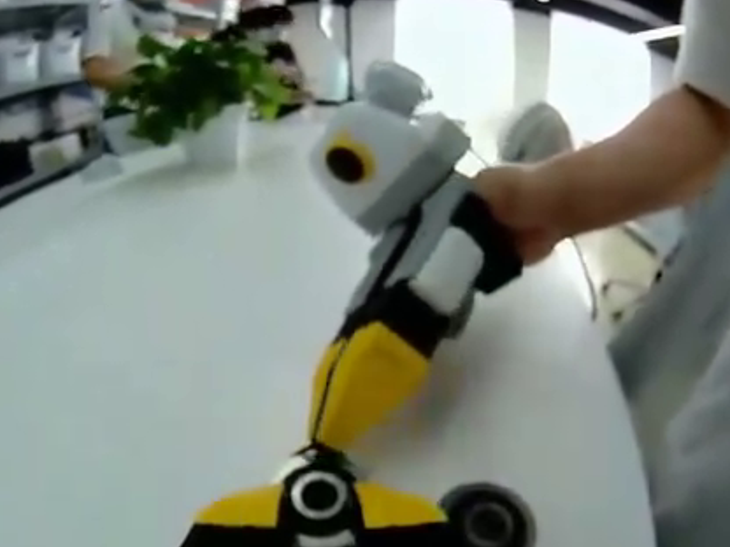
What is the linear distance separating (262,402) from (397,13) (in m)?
5.562

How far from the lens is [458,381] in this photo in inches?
7.75

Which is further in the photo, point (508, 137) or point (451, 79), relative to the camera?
point (451, 79)

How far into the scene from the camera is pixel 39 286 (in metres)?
0.265

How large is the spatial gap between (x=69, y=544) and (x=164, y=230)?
36.1cm

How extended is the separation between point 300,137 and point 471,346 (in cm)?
101.4

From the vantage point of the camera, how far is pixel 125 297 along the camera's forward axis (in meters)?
0.254

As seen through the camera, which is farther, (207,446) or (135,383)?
(135,383)

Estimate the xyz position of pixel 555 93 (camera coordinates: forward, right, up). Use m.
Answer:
(4.141, 2.625, 2.448)

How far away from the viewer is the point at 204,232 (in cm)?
37.6

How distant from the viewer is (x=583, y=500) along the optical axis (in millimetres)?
126

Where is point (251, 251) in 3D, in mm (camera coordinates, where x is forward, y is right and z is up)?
(331, -103, 21)

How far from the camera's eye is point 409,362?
13.2 centimetres

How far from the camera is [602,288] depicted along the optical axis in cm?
207.3

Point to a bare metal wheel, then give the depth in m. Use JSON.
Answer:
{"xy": [490, 525], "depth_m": 0.103}

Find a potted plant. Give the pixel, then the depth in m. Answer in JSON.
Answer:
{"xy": [197, 81], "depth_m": 0.572}

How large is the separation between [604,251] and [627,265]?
0.788 feet

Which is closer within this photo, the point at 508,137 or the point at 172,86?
the point at 172,86

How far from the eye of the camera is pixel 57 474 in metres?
0.111
